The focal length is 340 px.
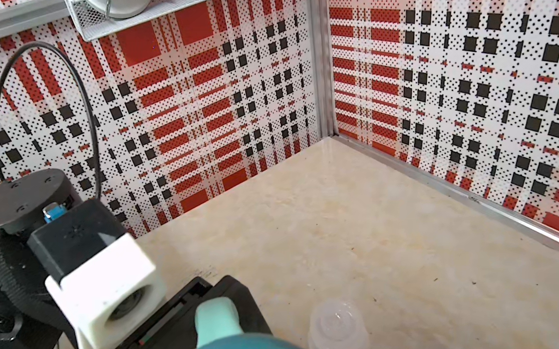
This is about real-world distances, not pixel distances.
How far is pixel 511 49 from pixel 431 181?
0.879 ft

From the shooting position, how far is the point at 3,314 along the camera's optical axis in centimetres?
21.8

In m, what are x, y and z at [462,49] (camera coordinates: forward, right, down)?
(0.602, 0.293, -0.188)

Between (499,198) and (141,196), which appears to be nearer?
(499,198)

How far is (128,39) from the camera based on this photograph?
592 mm

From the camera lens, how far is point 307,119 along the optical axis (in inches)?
36.17

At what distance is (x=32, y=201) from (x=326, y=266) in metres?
0.47

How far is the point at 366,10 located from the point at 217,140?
396mm

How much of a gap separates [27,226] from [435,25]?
0.65m

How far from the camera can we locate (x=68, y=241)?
0.12 meters

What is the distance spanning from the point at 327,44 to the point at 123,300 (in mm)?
801

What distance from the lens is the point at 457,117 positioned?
0.66m

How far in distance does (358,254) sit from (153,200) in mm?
451

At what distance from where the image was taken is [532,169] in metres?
0.60

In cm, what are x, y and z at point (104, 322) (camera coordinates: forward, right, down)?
(11.8, -6.7, 5.3)

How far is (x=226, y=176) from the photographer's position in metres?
0.83

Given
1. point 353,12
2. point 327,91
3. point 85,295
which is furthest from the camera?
point 327,91

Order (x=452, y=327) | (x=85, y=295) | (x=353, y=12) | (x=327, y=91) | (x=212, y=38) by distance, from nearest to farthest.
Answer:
(x=85, y=295) < (x=452, y=327) < (x=212, y=38) < (x=353, y=12) < (x=327, y=91)

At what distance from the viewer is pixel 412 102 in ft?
2.38

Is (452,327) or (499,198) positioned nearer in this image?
(452,327)

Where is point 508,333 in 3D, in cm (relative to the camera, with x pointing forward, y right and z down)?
(45.1, 28.5, 18.9)

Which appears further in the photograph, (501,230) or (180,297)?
(501,230)

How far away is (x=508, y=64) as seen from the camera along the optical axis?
55.7 cm
